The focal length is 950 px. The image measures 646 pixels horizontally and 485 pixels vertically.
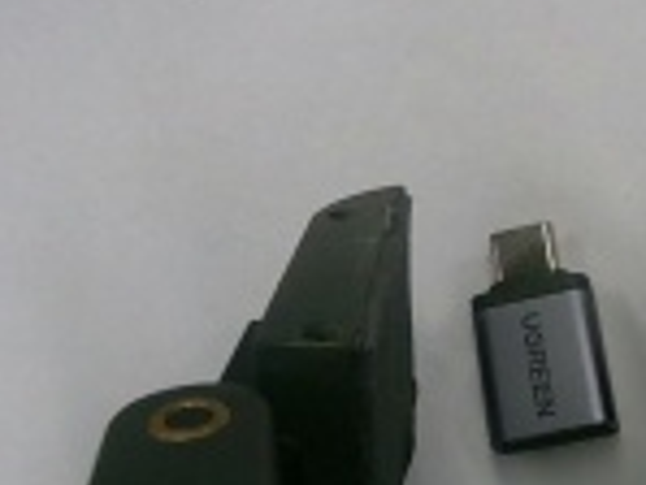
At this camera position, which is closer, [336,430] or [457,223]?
[336,430]

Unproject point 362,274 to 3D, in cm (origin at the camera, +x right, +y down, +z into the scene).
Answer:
(0.4, 0.3, 8.5)

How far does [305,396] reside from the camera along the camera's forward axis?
0.075 meters

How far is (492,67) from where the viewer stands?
0.414 feet

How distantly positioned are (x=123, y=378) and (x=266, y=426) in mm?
61

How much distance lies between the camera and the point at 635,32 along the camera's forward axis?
120 mm

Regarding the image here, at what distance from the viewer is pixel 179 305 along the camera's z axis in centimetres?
13.1

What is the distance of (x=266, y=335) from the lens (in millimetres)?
78

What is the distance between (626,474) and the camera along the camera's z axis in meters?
0.099

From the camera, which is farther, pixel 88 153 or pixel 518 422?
pixel 88 153

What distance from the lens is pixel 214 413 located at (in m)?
0.075

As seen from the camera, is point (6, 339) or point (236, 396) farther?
point (6, 339)

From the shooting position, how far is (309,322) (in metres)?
0.078

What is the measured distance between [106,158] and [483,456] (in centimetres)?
7.3

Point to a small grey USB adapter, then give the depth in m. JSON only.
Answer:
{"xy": [548, 361], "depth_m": 0.099}

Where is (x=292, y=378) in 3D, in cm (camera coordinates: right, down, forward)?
(-0.2, 1.1, 7.5)

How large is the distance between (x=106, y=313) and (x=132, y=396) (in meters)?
0.013

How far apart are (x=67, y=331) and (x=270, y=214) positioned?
0.032 metres
